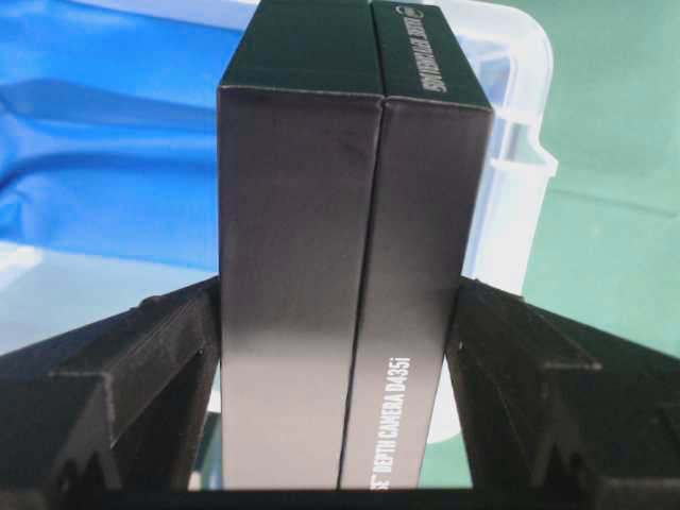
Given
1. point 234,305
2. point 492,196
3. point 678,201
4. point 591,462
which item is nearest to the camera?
point 591,462

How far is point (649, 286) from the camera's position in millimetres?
471

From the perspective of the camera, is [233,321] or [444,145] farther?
[233,321]

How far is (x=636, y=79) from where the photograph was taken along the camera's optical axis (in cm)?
43.4

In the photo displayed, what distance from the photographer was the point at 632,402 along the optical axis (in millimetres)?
82

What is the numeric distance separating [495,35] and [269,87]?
0.642ft

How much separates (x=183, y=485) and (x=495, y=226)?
0.650 feet

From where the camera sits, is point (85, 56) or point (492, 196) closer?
point (492, 196)

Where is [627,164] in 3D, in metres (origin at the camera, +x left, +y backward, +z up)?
(-0.190, -0.450, 0.065)

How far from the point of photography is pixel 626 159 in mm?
449

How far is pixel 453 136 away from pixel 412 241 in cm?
2.4

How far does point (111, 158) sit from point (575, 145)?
0.958 feet

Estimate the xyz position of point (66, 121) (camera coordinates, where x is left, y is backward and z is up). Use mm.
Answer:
(159, -408, 84)

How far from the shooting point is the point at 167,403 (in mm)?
128

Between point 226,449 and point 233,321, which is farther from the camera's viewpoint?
point 226,449

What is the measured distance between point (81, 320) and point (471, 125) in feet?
1.274

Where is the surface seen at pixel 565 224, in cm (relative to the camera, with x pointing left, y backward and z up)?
(-15.4, -46.2, 2.7)

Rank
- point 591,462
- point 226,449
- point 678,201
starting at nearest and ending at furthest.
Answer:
point 591,462 → point 226,449 → point 678,201

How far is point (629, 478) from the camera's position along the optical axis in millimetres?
77

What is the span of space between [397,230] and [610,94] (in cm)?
36.6

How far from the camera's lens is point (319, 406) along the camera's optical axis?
152 millimetres

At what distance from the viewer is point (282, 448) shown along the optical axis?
0.521ft

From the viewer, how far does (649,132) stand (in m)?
0.443
